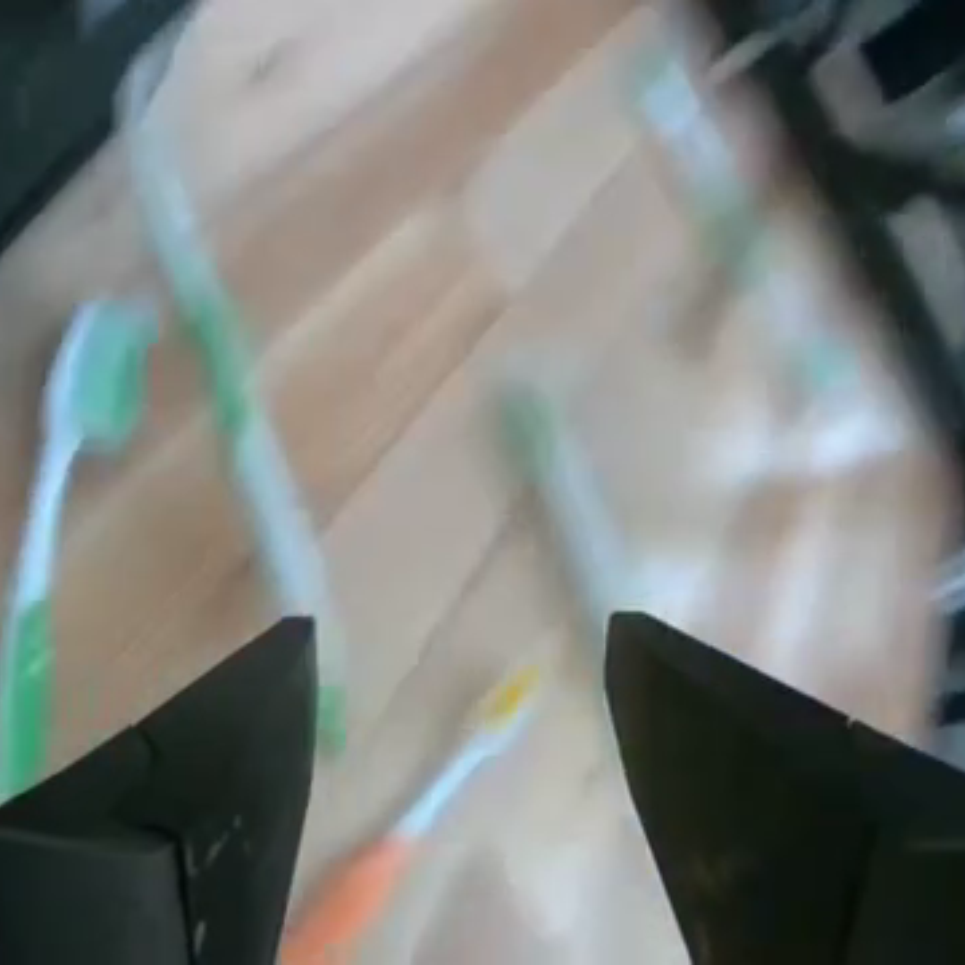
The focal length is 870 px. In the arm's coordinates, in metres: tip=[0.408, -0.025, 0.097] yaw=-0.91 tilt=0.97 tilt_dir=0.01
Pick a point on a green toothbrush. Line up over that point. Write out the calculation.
Green toothbrush: pixel (95, 390)
Where the gripper would land: (127, 715)
Offset right in the picture ≈ -0.017 m
Offset up in the picture ≈ 0.069 m
Picture right, in the arm's axes = (cos(yaw), sin(yaw)) = (cos(-0.91), sin(-0.91)) = (0.614, -0.790)
Picture up, in the arm's axes = (-sin(yaw), cos(yaw)) = (0.790, 0.614)
Move = offset right · picture right + offset up · picture up = -0.017 · (0.614, -0.790) + 0.069 · (0.790, 0.614) = (0.044, 0.056) m
Goal = tip + move = (0.408, -0.025) + (0.044, 0.056) = (0.452, 0.031) m
Length of the move = √(0.044² + 0.056²) = 0.071 m
Lined up before the move (within 0.02 m)? 0.071 ≥ 0.02, so no
